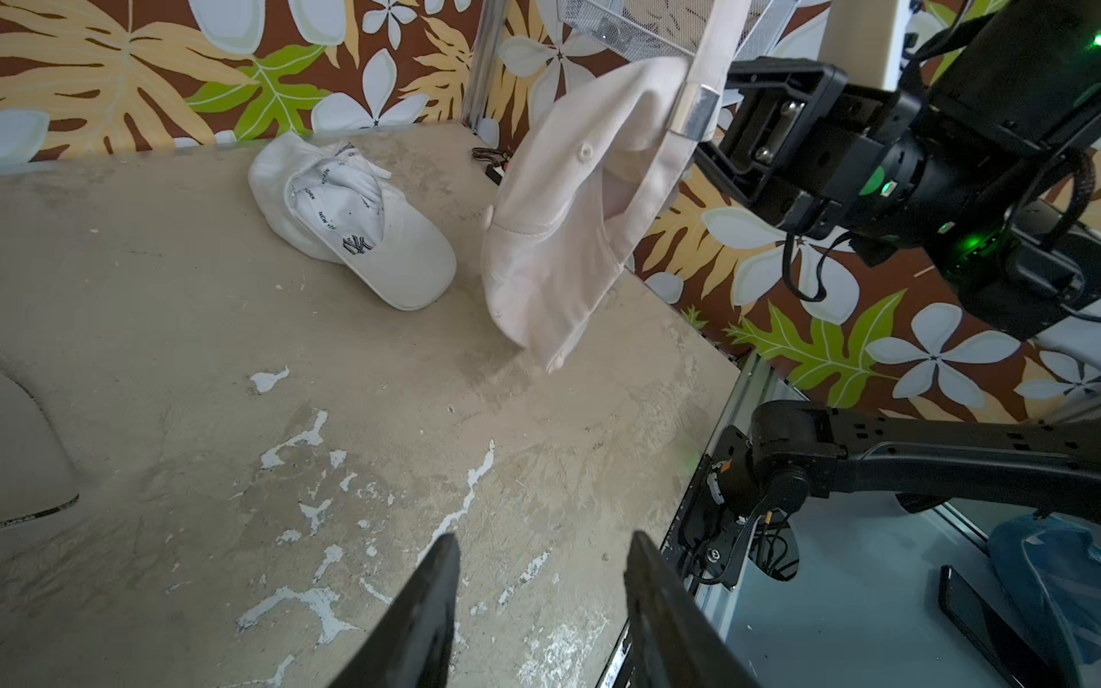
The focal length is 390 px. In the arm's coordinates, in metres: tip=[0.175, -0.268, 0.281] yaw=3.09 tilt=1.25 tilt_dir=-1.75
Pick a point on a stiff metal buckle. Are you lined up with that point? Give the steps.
Stiff metal buckle: at (690, 113)
Where the gripper would land if lowered straight down: (408, 668)
Gap right in the picture ≈ 0.050 m
Gap up in the picture ≈ 0.174 m
Picture right, in the arm's axes = (cos(yaw), sin(yaw)) = (cos(3.09), sin(3.09)) = (-0.999, 0.052)
Picture up, in the arm's axes = (-sin(yaw), cos(yaw)) = (-0.052, -0.999)
Move = gap right × picture right + gap up × picture up = 0.050 × (-0.999, 0.052) + 0.174 × (-0.052, -0.999) = (-0.059, -0.171) m
New position = tip + move = (0.175, -0.268) + (-0.059, -0.171) = (0.116, -0.439) m
Distance to move = √((-0.059)² + (-0.171)²) = 0.181 m
Lined up (within 0.02 m)? 0.181 ≥ 0.02, so no
